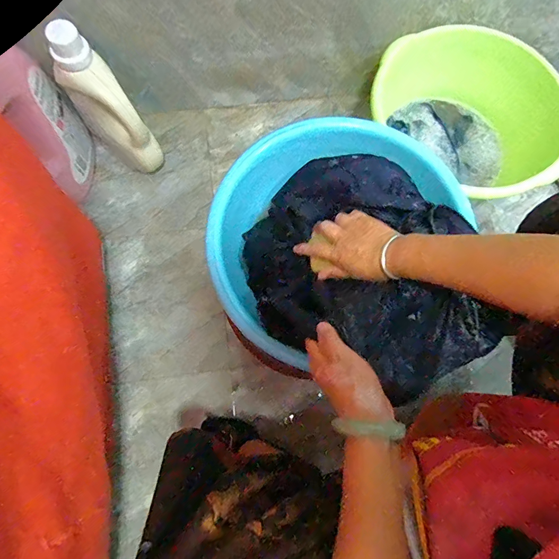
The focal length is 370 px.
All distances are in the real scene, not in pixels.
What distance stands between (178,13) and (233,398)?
0.697 m

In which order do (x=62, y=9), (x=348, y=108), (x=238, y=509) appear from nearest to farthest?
(x=238, y=509) → (x=62, y=9) → (x=348, y=108)

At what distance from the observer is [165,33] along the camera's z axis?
0.673 m

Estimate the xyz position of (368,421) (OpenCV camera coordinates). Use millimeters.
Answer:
(76, 121, 316)

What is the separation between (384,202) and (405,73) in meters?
0.471

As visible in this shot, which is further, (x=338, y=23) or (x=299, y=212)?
(x=338, y=23)

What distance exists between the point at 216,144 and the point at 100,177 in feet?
0.883

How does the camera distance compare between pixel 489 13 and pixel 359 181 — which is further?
pixel 489 13

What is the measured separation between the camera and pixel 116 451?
0.667m

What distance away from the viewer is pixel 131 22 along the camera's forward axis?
25.33 inches

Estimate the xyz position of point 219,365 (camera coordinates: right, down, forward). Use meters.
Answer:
(-0.117, 0.169, 0.724)

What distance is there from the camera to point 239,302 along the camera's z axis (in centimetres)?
48.5

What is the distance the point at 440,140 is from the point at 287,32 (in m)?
0.398

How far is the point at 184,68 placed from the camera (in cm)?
75.7

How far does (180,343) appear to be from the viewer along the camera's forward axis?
73.6 cm

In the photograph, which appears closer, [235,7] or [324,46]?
[235,7]

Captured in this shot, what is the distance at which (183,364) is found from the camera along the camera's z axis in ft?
2.385

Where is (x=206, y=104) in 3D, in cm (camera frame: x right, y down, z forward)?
(-17.1, -40.7, 86.0)

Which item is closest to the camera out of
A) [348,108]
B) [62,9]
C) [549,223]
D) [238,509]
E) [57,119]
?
[238,509]

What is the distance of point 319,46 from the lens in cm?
74.3

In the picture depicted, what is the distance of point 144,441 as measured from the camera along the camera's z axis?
68.2cm

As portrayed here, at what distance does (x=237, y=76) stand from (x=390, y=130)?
419 millimetres

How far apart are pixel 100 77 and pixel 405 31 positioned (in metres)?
0.584
